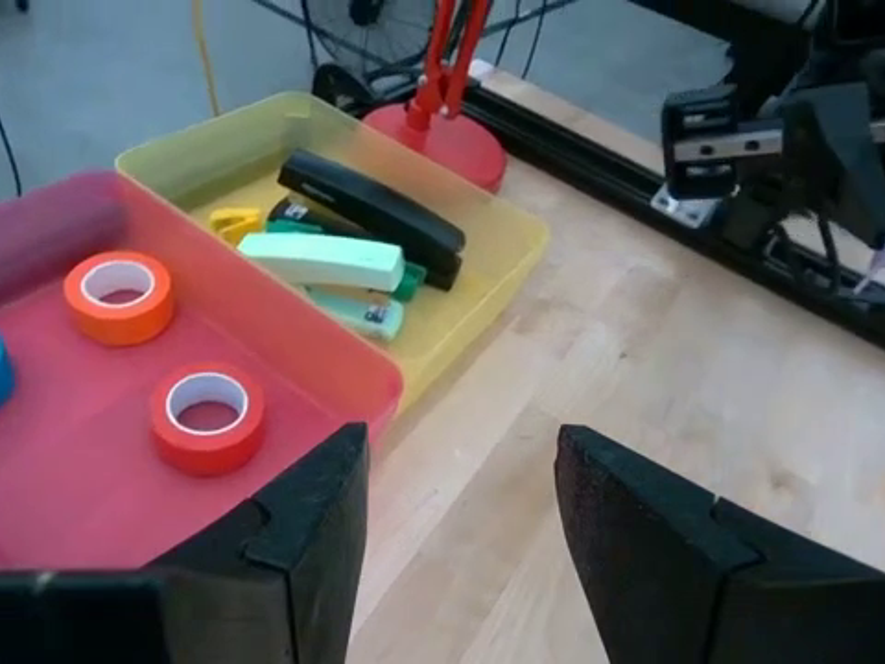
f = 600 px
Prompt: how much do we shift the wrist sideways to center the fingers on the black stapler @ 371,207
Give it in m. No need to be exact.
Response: 0.03 metres left

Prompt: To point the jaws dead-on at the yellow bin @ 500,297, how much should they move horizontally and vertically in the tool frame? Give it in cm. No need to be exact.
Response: 6 centimetres right, 6 centimetres down

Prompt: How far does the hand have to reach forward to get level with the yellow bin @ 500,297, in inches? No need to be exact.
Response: 12 inches

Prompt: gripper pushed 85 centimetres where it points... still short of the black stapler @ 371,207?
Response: no

